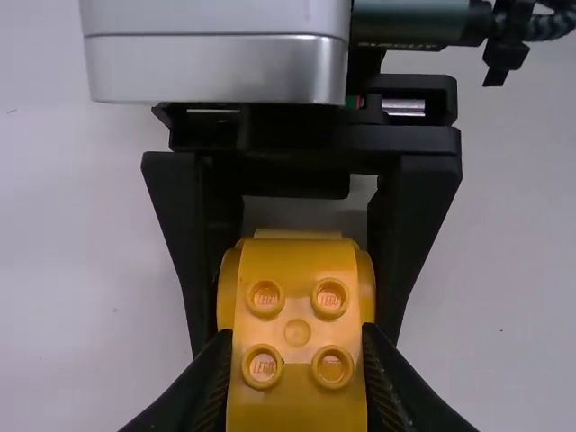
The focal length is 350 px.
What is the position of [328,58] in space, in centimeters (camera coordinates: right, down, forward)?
(0.6, -2.9, 6.2)

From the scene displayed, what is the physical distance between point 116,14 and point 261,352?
75mm

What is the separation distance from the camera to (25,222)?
0.166 metres

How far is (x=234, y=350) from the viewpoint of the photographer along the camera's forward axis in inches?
3.36

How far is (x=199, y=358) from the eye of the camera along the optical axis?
2.88 inches

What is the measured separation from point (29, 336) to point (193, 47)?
0.141 meters

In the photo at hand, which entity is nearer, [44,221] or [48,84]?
[44,221]

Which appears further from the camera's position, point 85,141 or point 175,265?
point 85,141

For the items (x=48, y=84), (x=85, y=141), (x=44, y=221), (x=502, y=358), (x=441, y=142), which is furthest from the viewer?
(x=48, y=84)

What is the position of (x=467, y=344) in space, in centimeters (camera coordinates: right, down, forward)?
(7.0, 5.1, 14.2)

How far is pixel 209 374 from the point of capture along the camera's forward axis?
0.068m

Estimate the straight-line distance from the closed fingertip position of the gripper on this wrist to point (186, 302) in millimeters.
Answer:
43

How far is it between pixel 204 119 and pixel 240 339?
0.066m

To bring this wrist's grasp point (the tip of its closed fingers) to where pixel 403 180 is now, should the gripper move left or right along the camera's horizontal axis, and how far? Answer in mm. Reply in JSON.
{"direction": "right", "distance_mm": 30}

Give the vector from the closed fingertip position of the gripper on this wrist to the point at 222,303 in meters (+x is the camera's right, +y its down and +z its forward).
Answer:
(-0.020, -0.011, 0.001)

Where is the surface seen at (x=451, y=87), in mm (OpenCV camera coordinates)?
(48, -41, 108)

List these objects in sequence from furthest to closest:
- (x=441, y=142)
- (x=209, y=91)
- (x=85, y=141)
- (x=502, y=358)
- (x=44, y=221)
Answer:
(x=85, y=141), (x=44, y=221), (x=502, y=358), (x=441, y=142), (x=209, y=91)

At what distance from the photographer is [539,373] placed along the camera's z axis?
0.137m

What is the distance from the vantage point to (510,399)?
13.2 centimetres

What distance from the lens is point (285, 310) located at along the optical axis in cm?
9.0

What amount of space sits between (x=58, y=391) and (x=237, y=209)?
0.317ft

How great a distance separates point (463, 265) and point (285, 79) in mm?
135

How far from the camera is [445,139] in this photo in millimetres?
100

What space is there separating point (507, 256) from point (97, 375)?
183 millimetres

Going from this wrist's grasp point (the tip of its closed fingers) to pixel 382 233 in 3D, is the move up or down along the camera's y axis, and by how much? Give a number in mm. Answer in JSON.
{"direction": "up", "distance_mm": 30}

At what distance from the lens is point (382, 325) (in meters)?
0.113

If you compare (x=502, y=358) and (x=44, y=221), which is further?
(x=44, y=221)
